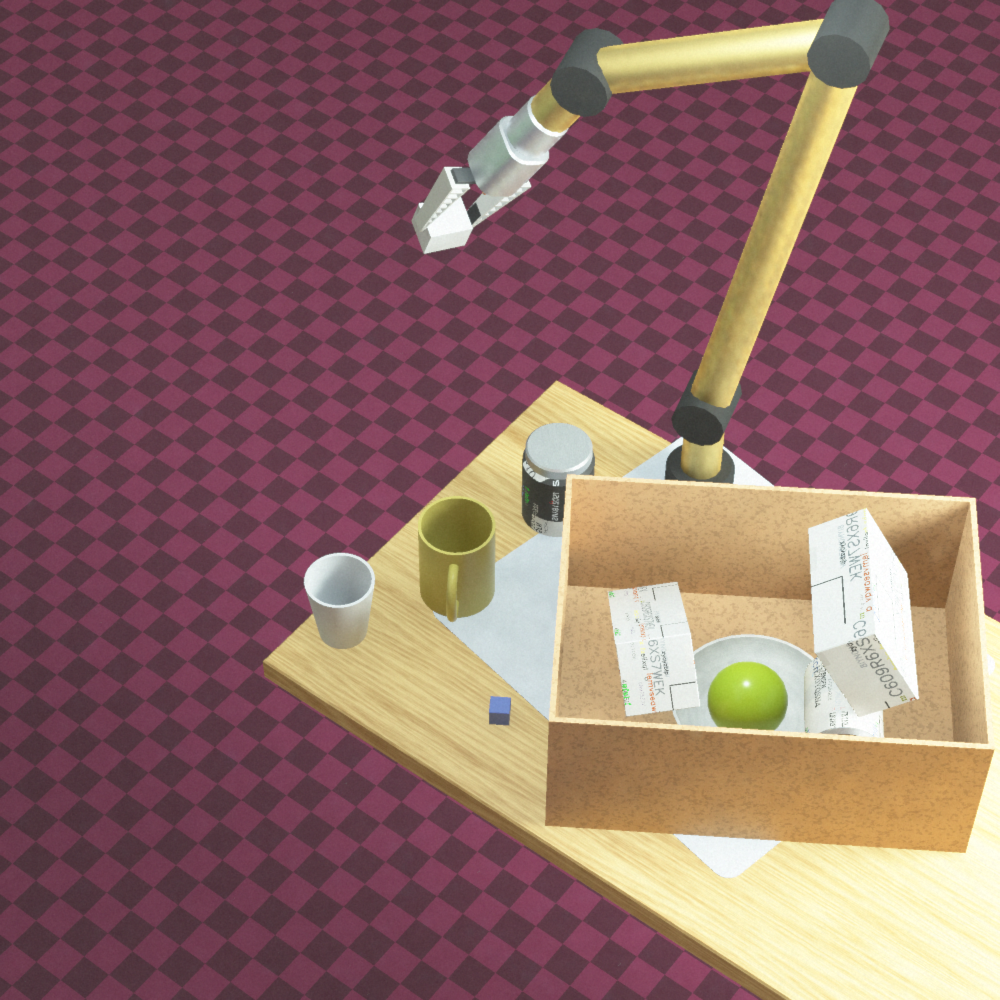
Estimate depth: the mug at (456, 556). [m] Digits only.
2.35
What is the depth value of the box at (862, 614) (m)? Digits only.
2.15
Give me the range from the camera to the spot at pixel (728, 443). [m] Digits only.
3.62
Could you check which is nearer to the camera, the spot at pixel (267, 132) or the block at (445, 229)?
block at (445, 229)
How far back from the lens is the cup at (340, 598) (m)? Digits only.
2.42
what depth is the spot at pixel (792, 222) at
[m] Digits only.
2.21
Using depth, how far is the box at (862, 614) from the spot at pixel (777, 718) (m)? Digits only.
0.18
The cup at (340, 598) to the mug at (456, 556), how far (m)? Digits only.
0.14
